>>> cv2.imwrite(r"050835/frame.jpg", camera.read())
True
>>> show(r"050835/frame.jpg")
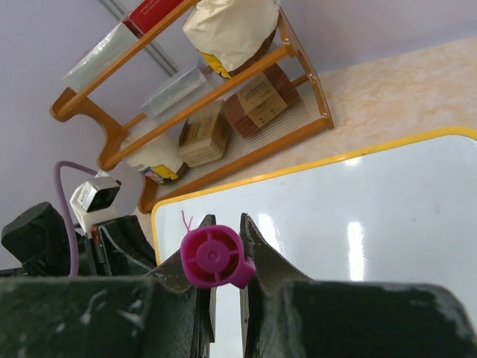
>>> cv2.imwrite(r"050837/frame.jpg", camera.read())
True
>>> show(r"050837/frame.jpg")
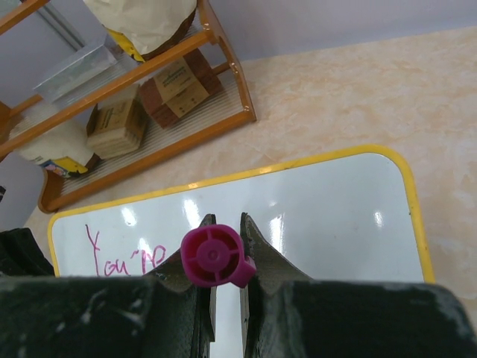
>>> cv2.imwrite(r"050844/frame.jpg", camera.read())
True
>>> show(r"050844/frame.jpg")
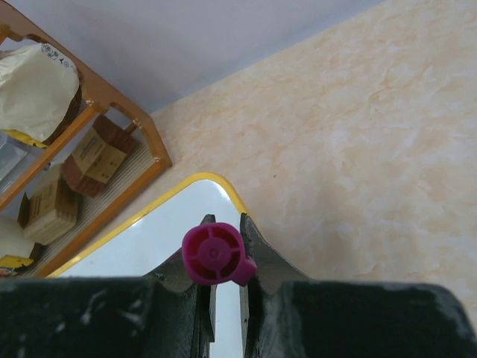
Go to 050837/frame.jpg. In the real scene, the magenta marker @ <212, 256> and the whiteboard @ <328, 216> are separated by fourteen centimetres, point to point.
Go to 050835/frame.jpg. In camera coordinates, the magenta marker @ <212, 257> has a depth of seven centimetres.
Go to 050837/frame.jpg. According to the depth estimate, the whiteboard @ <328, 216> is twenty centimetres from the camera.
